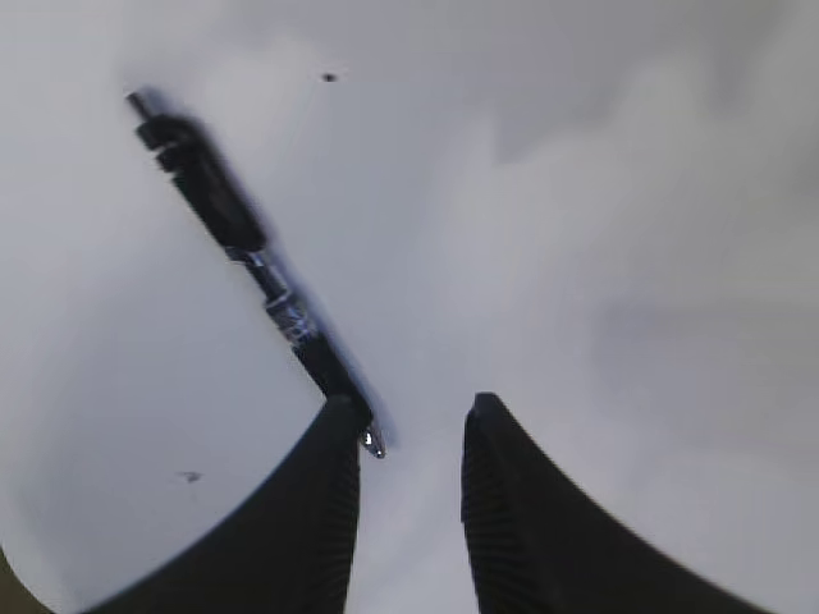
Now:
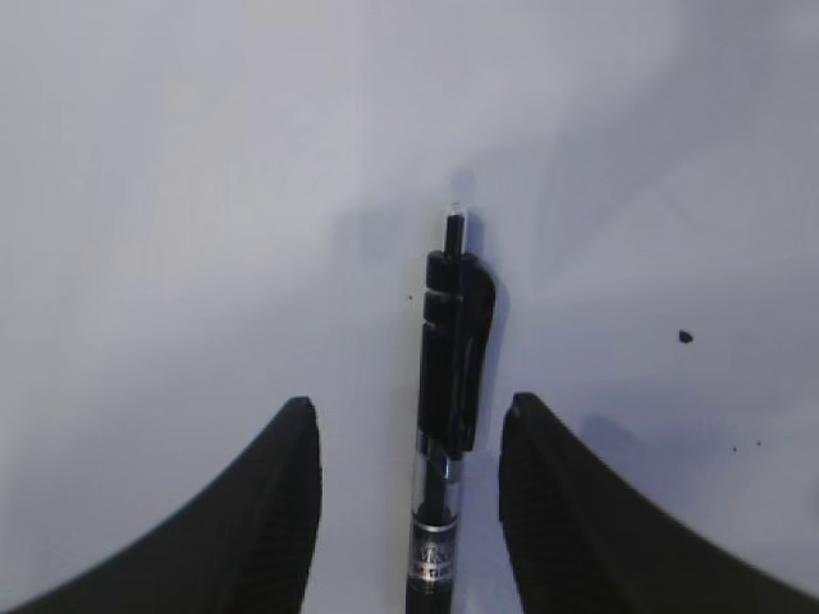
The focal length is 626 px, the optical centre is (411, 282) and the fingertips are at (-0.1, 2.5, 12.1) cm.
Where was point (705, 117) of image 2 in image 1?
out of view
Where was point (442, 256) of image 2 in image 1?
[143, 125]
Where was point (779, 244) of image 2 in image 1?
out of view
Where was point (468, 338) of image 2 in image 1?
[200, 165]
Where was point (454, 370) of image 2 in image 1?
[208, 193]
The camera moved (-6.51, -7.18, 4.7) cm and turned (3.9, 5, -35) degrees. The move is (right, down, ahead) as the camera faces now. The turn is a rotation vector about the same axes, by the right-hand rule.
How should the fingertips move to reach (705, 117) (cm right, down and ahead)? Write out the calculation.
Same point in image 1: out of view, so can't triangulate
Estimated depth ≈ 13.4 cm
Right of the camera = (x − centre x) × depth / focal length = (705 − 411) × 13.4 / 626 = 6.3 cm
Down from the camera = (y − centre y) × depth / focal length = (117 − 282) × 13.4 / 626 = -3.5 cm
From the fingertips = (right, down, depth) − fingertips = (6.3, -3.5, 13.4) − (-0.1, 2.5, 12.1) = (6.4, -6.0, 1.3) cm
Would the fingertips close on that exact spot? no
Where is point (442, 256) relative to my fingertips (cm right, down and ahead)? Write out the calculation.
Same point in image 1: (143, 125)
Lens distortion: small
Corrected for the turn = (143, 125) rotated by (-3.9, -5, 35) degrees = (216, 21)
Disparity in y = 21 − 256 = -235 px
Pixels from centre = 21 − 282 = -261 px
Depth = (focal length × move down − pixels from centre × move ahead) / disparity = (626 × (-7.18) − (-261) × 4.7) / (-235) = (-4494.68 − (-1226.7)) / (-235) = -3267.98 / (-235) = 13.9 cm
Right of the camera = (x − centre x) × depth / focal length = (442 − 411) × 13.9 / 626 = 0.7 cm
Down from the camera = (y − centre y) × depth / focal length = (256 − 282) × 13.9 / 626 = -0.6 cm
From the fingertips = (right, down, depth) − fingertips = (0.7, -0.6, 13.9) − (-0.1, 2.5, 12.1) = (0.8, -3.1, 1.8) cm
Would the fingertips close on that exact spot? no
